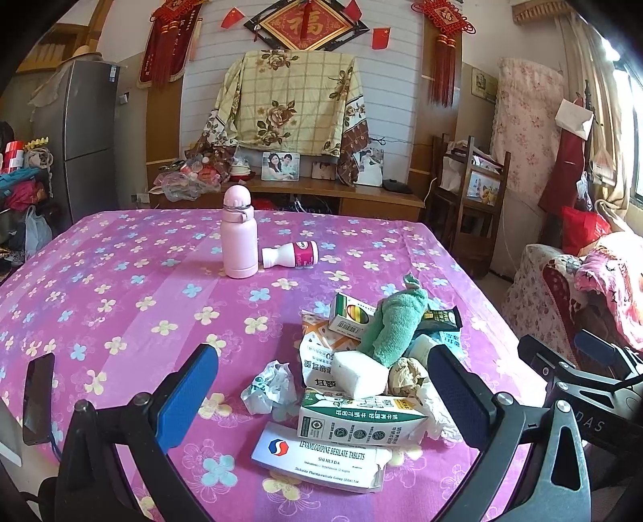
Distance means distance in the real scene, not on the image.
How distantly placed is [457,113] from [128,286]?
2184 mm

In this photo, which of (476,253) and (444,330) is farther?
(476,253)

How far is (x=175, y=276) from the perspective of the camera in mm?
436

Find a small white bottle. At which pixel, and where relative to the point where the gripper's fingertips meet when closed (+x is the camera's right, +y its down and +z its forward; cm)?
(291, 255), offset (-5.6, -7.4, 34.9)

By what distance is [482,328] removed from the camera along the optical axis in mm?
377

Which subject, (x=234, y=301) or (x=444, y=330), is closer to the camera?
(x=444, y=330)

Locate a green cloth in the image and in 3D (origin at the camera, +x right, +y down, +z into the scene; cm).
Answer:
(396,325), at (8.5, 5.6, 26.3)

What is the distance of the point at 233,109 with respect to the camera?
1269 mm

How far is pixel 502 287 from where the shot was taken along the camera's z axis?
141.1 centimetres

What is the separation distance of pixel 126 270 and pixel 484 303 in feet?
2.62

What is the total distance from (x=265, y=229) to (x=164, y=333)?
438 millimetres

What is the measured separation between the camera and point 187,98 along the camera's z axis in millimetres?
1270

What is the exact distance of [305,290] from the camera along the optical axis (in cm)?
43.8

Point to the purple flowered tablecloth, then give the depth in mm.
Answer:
(121, 289), 373 mm

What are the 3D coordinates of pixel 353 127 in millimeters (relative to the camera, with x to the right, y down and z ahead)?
(206, -925, 1330)

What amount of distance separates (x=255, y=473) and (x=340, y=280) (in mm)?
369

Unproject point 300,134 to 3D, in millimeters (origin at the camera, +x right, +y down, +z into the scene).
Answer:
(-132, -938, 1441)

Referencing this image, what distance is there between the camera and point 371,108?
1.43 m

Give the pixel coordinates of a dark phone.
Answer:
[38, 398]

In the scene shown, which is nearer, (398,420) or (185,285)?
(398,420)

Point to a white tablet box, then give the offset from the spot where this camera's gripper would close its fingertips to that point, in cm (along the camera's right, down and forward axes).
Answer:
(322, 458), offset (0.1, 12.8, 4.6)

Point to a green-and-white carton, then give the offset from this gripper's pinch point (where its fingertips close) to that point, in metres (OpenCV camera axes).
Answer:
[358,418], offset (0.033, 0.089, 0.056)

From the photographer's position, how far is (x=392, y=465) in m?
0.18
